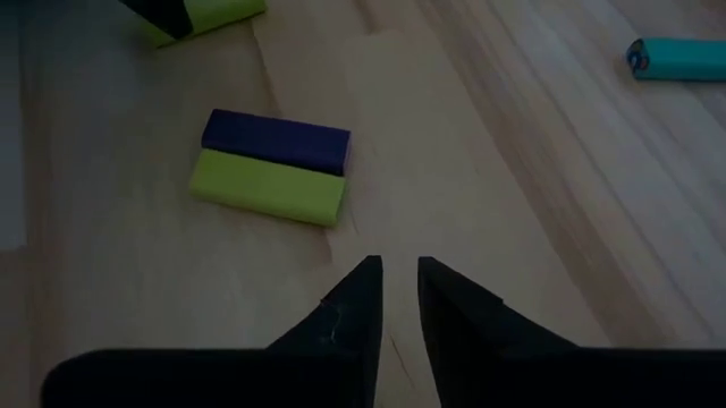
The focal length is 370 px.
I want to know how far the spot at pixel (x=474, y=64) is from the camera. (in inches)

9.3 inches

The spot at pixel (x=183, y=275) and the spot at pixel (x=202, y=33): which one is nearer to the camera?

The spot at pixel (x=183, y=275)

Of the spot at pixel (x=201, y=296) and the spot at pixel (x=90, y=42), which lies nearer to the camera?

The spot at pixel (x=201, y=296)

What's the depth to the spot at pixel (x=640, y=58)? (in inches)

9.2 inches

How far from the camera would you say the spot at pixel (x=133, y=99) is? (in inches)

8.4 inches

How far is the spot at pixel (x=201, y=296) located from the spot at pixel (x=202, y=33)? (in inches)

6.6 inches

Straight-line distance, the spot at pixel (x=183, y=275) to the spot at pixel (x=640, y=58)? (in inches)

11.8 inches

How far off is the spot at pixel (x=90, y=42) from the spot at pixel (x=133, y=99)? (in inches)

2.2 inches

